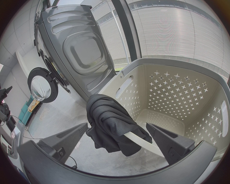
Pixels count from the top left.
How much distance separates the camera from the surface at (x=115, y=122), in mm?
Approx. 89 mm
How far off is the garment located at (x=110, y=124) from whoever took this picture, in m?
Approx. 0.088 m
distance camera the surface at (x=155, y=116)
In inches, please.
Approx. 14.0 in
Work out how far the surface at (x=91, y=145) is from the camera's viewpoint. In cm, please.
Approx. 34.8 cm
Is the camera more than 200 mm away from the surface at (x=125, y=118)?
No
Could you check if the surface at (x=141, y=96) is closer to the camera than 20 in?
Yes
